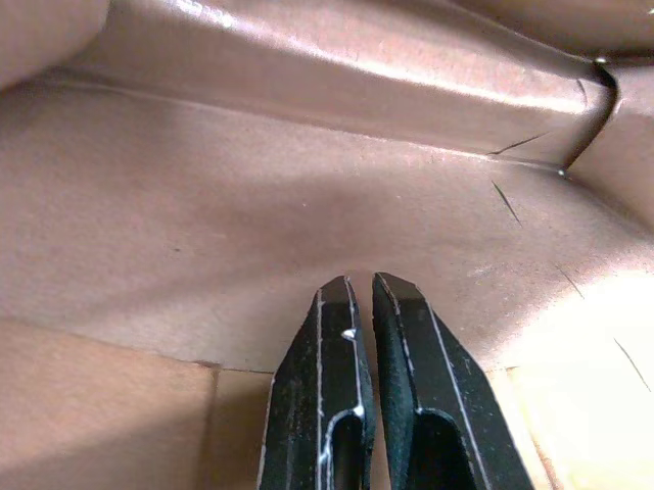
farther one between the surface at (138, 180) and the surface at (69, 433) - the surface at (138, 180)
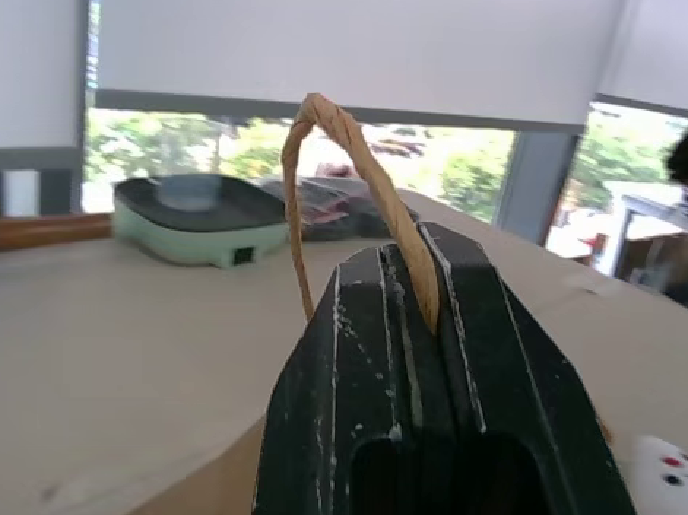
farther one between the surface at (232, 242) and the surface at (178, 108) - the surface at (178, 108)
